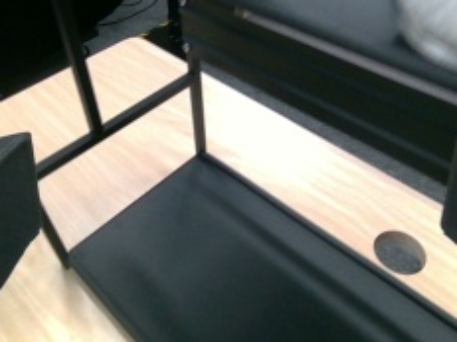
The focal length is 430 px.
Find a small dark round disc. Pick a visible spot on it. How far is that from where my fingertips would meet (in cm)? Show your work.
Where the fingertips would meet: pixel (235, 145), depth ≈ 11.2 cm
Small dark round disc: pixel (400, 250), depth ≈ 42.2 cm
Forward = object depth − fingertip depth = 42.2 − 11.2 = 31.0 cm
Right of the fingertips ≈ 18.8 cm
Down from the fingertips ≈ 12.2 cm
Distance = √(forward² + right² + down²) = √(31.0² + 18.8² + 12.2²) = 38.3 cm
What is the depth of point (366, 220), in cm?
43.7
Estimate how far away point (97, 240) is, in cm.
42.3
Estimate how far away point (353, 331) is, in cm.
34.9
